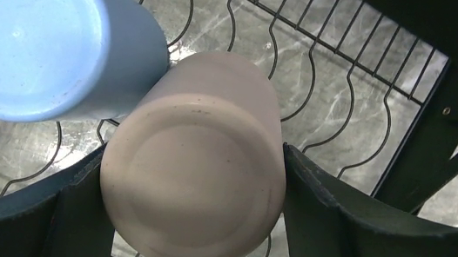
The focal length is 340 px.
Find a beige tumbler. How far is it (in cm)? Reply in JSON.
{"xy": [193, 172], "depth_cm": 10.6}
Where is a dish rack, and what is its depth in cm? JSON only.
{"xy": [353, 79], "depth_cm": 28.1}
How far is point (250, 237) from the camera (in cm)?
11.1
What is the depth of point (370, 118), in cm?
28.5
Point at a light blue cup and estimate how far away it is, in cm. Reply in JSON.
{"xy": [43, 42], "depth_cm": 11.2}
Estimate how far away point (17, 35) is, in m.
0.111
